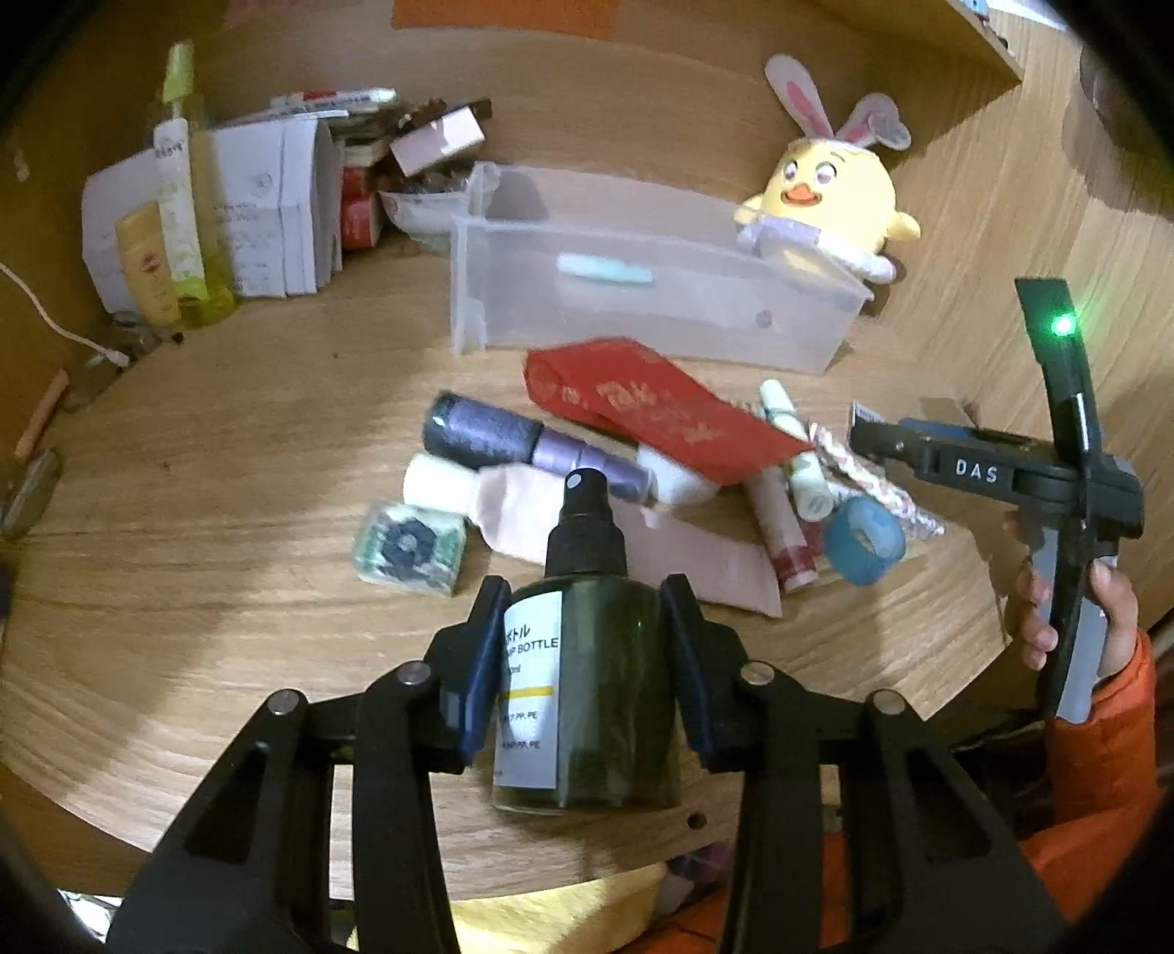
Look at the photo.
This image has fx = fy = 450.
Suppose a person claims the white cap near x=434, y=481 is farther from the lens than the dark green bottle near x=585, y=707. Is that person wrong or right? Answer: right
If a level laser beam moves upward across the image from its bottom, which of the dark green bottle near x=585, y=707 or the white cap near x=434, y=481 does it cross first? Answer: the dark green bottle
